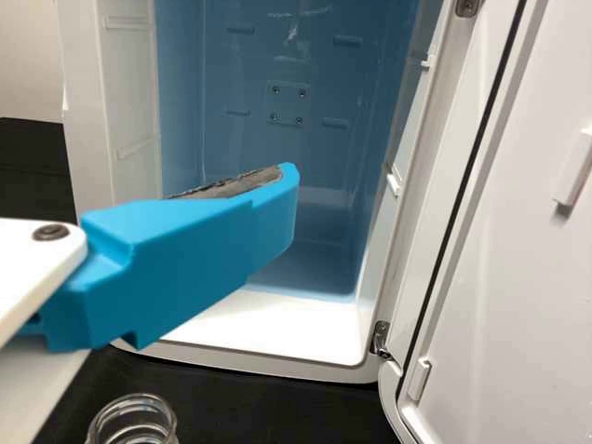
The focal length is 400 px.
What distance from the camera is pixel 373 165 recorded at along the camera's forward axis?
42.1cm

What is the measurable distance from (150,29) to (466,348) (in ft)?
1.07

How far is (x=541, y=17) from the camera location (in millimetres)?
196

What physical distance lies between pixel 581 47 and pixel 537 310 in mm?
123

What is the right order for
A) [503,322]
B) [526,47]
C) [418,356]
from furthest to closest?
1. [418,356]
2. [503,322]
3. [526,47]

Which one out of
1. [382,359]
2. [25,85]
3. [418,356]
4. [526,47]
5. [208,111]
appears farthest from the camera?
[25,85]

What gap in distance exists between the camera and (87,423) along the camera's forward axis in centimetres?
30.7

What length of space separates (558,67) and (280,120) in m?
0.32

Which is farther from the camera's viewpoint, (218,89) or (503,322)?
(218,89)

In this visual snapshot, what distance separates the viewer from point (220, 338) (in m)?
0.36

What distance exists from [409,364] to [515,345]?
9.1 centimetres

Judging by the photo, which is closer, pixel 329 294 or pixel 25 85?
pixel 329 294

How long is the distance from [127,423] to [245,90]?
35.9 centimetres

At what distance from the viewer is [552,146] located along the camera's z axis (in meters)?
0.19

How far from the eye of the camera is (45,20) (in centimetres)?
83.2

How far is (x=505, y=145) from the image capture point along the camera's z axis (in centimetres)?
21.7

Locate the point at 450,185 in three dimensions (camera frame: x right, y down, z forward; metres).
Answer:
(0.094, -0.022, 0.248)

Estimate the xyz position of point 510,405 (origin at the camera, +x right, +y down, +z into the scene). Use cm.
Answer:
(11.6, 9.9, 22.2)

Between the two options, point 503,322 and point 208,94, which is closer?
point 503,322

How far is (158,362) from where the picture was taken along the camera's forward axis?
364 millimetres

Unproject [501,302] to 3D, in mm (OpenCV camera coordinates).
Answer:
(112, 44, 224)

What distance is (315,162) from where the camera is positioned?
0.49 m

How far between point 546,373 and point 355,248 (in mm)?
263
